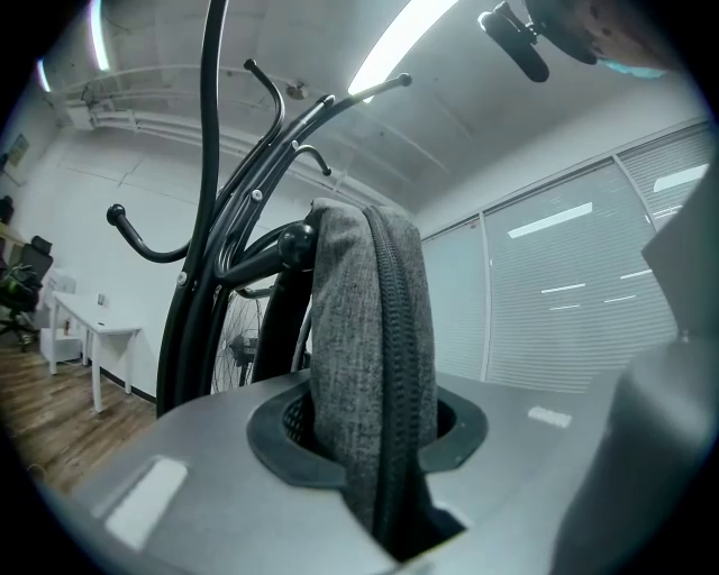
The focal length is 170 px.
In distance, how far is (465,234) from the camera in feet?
4.046

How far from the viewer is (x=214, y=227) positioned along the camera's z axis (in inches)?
4.54

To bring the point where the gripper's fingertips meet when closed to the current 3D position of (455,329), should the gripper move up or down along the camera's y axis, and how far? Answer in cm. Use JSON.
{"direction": "down", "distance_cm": 26.7}

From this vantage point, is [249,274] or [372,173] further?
[372,173]

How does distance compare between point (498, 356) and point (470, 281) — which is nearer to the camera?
point (498, 356)

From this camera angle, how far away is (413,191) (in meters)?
2.009

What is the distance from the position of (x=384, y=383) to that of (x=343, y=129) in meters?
2.404

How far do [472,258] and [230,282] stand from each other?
1.393 m

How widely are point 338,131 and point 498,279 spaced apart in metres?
2.187

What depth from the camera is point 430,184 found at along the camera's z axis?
1.740 m

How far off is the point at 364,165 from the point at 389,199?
0.646m

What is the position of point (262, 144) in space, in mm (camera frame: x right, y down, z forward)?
(-119, -170, 151)

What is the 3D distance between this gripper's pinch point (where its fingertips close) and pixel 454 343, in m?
1.211

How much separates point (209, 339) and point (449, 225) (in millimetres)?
1654

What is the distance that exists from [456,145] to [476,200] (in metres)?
0.929

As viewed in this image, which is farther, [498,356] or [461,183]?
[461,183]

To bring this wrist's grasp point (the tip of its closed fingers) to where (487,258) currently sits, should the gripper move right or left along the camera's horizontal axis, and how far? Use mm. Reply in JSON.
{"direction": "right", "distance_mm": 867}

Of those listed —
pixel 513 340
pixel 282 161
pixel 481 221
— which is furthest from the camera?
pixel 481 221

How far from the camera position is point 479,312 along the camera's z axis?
0.976m

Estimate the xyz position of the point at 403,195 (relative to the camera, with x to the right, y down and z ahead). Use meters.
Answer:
(0.605, -1.262, 2.203)

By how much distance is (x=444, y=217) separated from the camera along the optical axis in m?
1.458

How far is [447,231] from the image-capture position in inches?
55.66

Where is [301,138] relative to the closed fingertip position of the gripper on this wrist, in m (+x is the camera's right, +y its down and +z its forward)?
(-0.085, -0.243, 0.063)

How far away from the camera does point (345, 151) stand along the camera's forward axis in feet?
5.645

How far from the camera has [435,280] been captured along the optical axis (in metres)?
1.406

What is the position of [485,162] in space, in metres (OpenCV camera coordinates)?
(1.116, -1.099, 1.112)

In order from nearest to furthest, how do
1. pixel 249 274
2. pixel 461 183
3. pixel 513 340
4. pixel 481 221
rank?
pixel 249 274 < pixel 513 340 < pixel 481 221 < pixel 461 183
